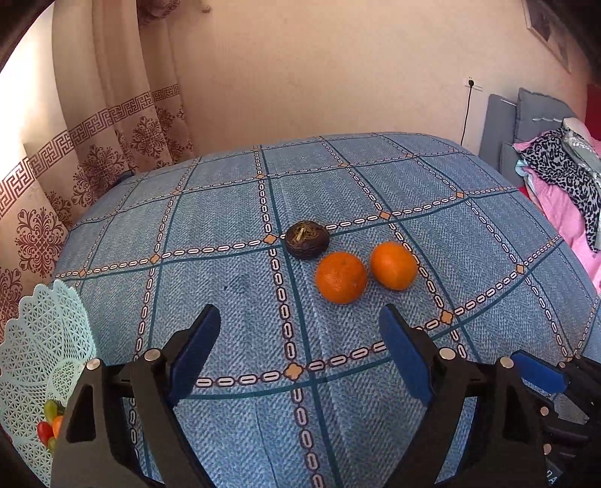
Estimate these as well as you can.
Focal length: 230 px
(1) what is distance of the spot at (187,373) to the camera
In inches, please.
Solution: I'd say 2.7 in.
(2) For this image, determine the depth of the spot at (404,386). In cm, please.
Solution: Roughly 12.1 cm from the viewpoint.
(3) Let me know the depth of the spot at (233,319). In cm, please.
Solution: The camera is 16.9 cm from the spot at (233,319).
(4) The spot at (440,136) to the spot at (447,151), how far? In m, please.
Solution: Straight line: 0.945 m.
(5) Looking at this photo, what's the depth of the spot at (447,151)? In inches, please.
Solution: 13.9 in or so.
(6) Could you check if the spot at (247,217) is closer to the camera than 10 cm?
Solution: no
